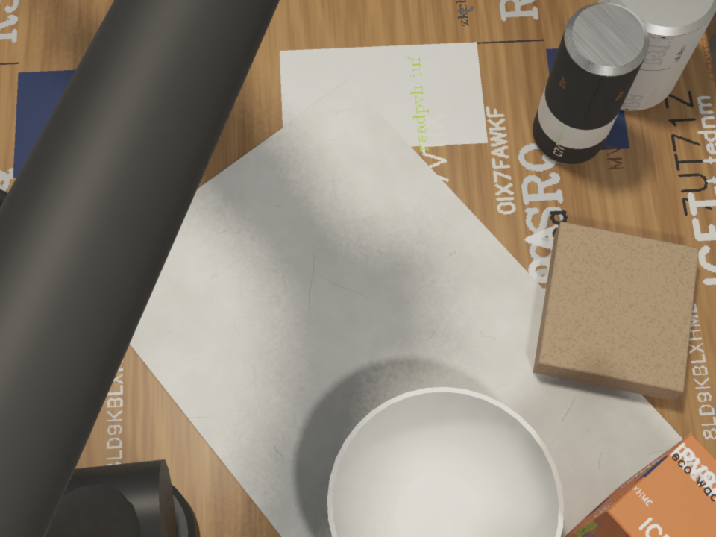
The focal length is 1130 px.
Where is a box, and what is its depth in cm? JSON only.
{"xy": [617, 311], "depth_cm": 75.5}
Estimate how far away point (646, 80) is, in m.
0.791
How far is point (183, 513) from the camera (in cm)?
69.6
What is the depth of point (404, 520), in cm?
72.5
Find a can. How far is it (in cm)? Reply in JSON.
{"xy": [589, 81], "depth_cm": 71.0}
